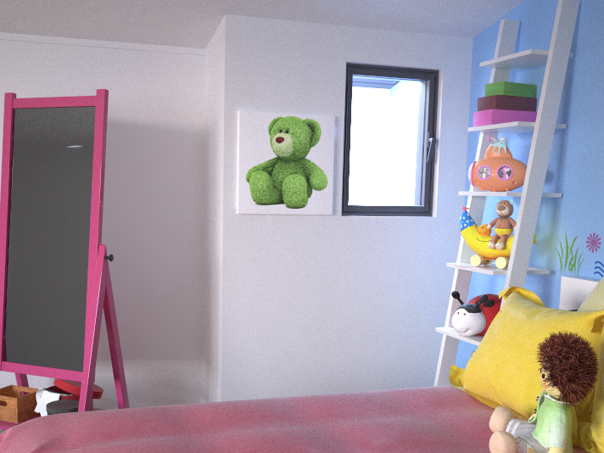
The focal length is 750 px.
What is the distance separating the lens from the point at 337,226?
11.4 ft

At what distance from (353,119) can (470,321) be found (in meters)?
1.11

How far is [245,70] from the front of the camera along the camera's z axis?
328 cm

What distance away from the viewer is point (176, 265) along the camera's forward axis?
3.58 m

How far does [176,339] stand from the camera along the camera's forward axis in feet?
11.8

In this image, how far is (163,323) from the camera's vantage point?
3574 millimetres

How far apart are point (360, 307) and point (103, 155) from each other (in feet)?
4.54

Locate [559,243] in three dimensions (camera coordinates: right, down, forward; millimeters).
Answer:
(1031, 69, 3060)

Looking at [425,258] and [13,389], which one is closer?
[13,389]

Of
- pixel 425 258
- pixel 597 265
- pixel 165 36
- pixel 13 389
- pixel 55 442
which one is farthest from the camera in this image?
pixel 425 258

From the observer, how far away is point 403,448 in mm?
1879

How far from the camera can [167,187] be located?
355 centimetres

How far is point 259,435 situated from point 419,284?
73.7 inches

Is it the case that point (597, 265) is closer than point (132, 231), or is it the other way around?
point (597, 265)

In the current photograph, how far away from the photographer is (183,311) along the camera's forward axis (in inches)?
142

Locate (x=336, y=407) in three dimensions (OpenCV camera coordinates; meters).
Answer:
(0.10, 0.54, 2.22)

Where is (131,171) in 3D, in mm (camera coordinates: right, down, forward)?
(-790, -253, 3489)

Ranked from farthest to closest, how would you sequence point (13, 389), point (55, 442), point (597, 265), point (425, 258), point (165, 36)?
point (425, 258)
point (165, 36)
point (13, 389)
point (597, 265)
point (55, 442)

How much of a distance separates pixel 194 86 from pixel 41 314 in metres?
1.30

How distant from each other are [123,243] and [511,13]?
2.01 meters

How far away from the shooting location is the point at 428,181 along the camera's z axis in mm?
3671

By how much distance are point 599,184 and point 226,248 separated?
1.52 m

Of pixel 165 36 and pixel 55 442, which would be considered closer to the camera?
pixel 55 442
